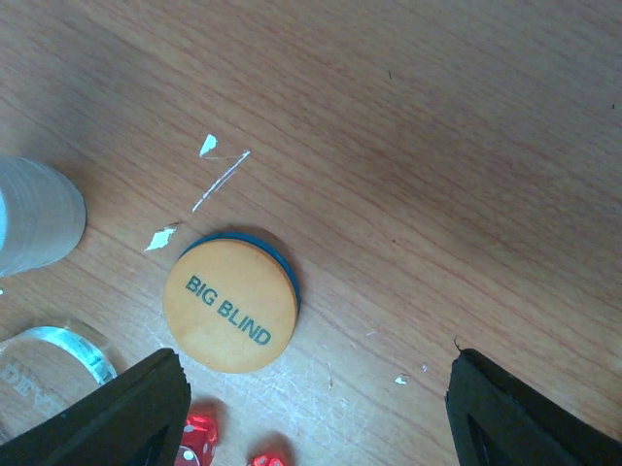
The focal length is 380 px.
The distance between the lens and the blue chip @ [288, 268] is 13.1 centimeters.
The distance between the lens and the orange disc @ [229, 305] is 13.1 centimeters.
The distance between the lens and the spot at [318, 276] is 13.2 centimeters.
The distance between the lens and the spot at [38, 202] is 10.8 centimeters.
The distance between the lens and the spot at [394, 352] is 13.3 centimeters.
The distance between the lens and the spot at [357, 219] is 12.7 centimeters.
